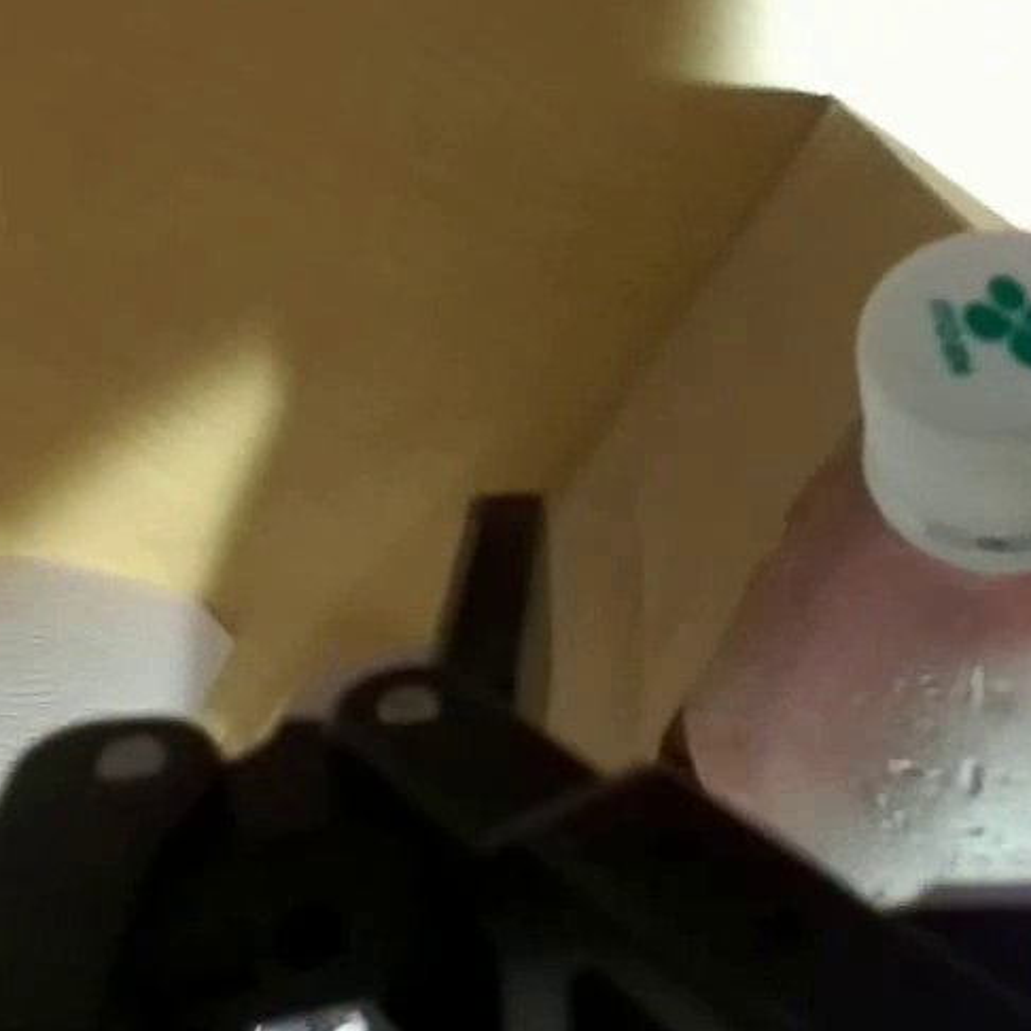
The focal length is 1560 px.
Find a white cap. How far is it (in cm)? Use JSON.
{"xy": [1004, 378], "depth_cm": 16.3}
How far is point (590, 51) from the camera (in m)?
0.531
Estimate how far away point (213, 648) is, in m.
0.573
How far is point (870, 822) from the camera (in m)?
0.176
